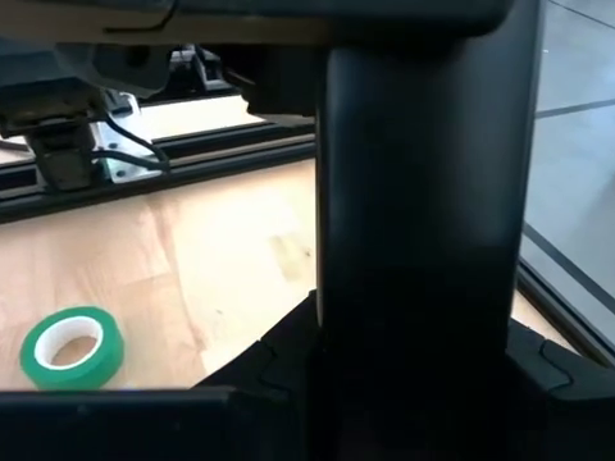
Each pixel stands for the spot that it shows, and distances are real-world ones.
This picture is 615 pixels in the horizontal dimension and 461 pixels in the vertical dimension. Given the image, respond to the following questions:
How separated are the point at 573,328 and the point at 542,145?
239.2cm

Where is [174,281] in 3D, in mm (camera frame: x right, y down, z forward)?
(-119, 46, 388)

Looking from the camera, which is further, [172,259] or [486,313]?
[172,259]

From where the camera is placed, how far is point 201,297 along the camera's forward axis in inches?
14.82

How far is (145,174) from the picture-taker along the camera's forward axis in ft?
1.517

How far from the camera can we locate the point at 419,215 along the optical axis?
0.065 metres

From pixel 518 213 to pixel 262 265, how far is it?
35.4 centimetres

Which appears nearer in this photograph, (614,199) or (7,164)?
(7,164)

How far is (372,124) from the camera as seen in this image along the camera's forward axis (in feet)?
0.203

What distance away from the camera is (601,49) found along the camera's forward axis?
355.0cm

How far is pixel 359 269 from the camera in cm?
6.8

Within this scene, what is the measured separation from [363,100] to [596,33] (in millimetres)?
5116

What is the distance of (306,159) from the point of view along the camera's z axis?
21.30 inches

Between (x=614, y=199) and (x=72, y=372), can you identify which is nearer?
(x=72, y=372)

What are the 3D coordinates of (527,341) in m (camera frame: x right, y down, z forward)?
(0.039, 0.020, 0.070)

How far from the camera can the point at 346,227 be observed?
0.067 m

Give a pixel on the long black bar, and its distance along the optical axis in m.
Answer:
[414, 319], 0.069 m

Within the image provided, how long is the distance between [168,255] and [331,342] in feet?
1.189
